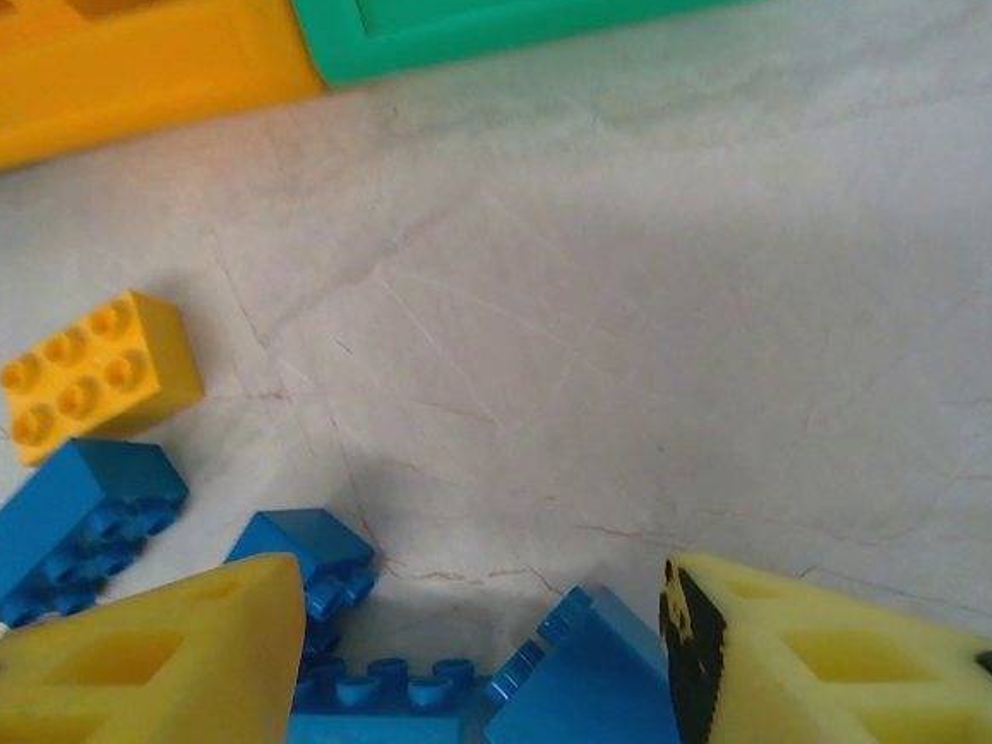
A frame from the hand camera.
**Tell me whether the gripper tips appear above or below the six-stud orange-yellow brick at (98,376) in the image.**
Below

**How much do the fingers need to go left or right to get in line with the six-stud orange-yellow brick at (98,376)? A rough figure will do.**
Left 10 cm

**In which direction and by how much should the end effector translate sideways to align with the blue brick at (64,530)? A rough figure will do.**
Left 10 cm

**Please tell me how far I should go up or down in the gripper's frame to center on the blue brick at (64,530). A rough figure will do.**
Down 4 cm

